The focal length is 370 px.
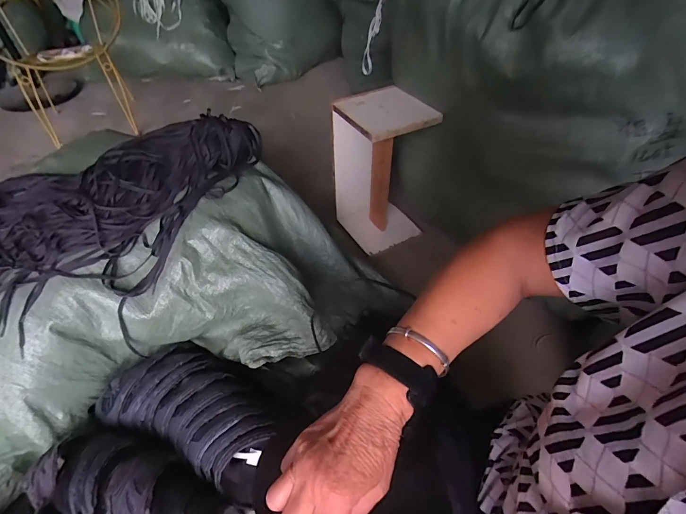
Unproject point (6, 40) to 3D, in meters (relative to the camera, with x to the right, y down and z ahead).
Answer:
(-1.702, -1.096, 1.857)

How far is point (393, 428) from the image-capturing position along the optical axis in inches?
11.82

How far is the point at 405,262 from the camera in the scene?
44.95 inches

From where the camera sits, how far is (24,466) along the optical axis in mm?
719

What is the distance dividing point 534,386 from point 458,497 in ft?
2.339

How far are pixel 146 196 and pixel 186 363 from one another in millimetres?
344

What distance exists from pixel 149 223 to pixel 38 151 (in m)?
1.438

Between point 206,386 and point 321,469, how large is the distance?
0.481 m

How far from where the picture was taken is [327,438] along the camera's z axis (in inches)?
11.84

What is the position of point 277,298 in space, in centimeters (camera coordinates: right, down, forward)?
(-12.8, 8.2, 71.7)

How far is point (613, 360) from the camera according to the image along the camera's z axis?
0.239 m

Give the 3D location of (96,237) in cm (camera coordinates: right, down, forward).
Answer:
(-46.0, -3.7, 68.4)

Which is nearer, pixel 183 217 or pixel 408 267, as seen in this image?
pixel 183 217

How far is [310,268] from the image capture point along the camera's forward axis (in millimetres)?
949

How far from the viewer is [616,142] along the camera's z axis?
69.2cm

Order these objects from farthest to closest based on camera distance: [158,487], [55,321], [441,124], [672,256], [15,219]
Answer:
[441,124] > [15,219] > [55,321] > [158,487] > [672,256]

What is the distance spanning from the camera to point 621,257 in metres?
0.252

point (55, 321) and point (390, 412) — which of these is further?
point (55, 321)

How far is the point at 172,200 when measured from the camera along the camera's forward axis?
29.67 inches

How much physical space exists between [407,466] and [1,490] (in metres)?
0.783

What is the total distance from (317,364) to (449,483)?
1.607 ft

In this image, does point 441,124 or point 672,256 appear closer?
point 672,256

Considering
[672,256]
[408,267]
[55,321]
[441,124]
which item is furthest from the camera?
[408,267]
